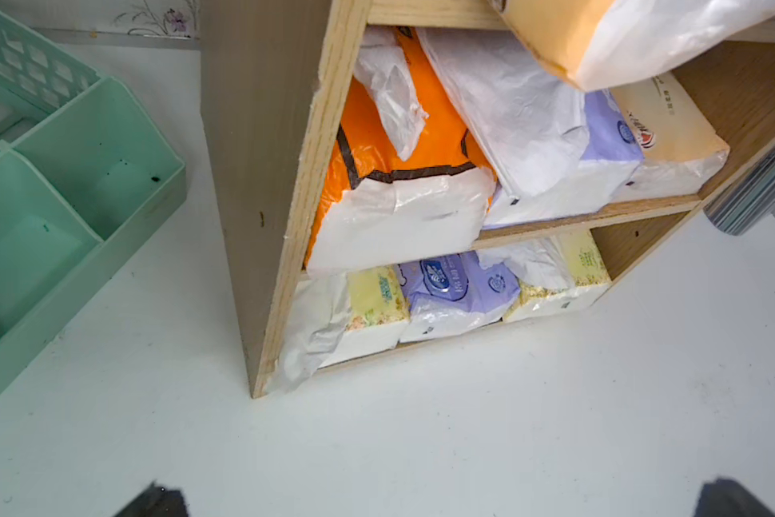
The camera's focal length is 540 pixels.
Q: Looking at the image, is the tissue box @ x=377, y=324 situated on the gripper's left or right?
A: left
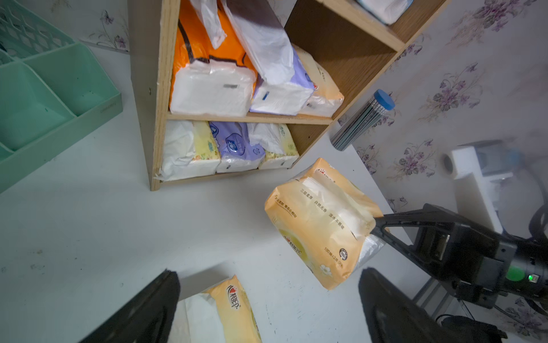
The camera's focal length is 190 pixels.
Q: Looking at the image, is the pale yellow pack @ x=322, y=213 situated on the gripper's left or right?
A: right
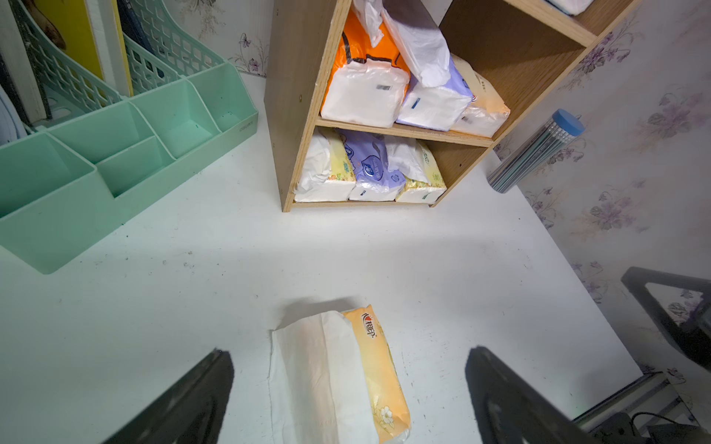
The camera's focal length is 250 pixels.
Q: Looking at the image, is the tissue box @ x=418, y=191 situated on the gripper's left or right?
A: right
